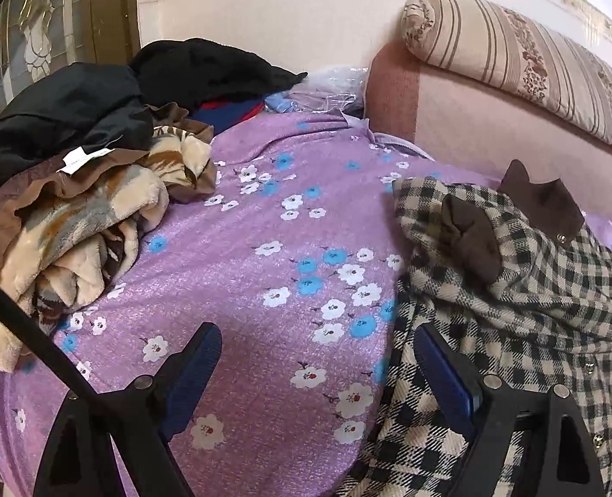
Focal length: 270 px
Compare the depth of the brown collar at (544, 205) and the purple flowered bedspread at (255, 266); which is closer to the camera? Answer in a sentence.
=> Comparing the brown collar at (544, 205) and the purple flowered bedspread at (255, 266), the smaller distance from the camera belongs to the purple flowered bedspread.
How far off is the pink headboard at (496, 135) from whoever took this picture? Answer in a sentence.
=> Along the camera's viewing axis, the pink headboard at (496, 135) is 14.7 in out.
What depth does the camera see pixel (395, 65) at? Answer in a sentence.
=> The depth of pixel (395, 65) is 16.4 in.
